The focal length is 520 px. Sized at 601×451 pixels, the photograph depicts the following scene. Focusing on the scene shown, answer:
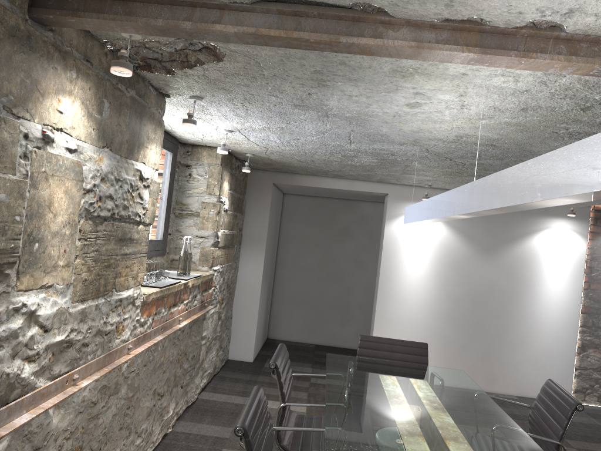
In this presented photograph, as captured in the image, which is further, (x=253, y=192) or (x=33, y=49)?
(x=253, y=192)

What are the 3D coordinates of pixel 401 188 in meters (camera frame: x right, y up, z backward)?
(1.11, 0.41, -5.75)

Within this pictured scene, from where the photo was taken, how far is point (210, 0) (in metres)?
1.57

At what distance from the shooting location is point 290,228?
7.18m

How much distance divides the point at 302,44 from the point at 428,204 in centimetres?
133

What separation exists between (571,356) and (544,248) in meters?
1.20

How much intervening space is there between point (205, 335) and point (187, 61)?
276 centimetres

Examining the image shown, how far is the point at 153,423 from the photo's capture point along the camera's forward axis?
3.25m

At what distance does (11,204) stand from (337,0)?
1136mm

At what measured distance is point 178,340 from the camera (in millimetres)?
3643

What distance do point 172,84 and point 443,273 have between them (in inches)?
158

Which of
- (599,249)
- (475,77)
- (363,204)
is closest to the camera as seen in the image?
(475,77)

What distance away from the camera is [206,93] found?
2.69 metres

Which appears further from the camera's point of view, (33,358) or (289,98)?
(289,98)

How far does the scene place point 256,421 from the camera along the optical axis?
188 cm

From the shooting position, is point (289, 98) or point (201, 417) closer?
point (289, 98)

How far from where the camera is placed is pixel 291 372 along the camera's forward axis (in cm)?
301

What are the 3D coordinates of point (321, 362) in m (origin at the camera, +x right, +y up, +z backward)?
(0.25, -1.62, -6.15)

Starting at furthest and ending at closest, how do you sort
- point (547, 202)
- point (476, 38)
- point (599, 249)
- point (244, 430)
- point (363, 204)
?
point (363, 204) > point (599, 249) > point (244, 430) > point (476, 38) > point (547, 202)

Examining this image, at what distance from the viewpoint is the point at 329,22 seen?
157 centimetres

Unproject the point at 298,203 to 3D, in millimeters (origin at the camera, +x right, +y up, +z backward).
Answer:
(-28, 304, -7182)

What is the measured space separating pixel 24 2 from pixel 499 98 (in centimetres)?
179

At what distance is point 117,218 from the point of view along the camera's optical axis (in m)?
2.37
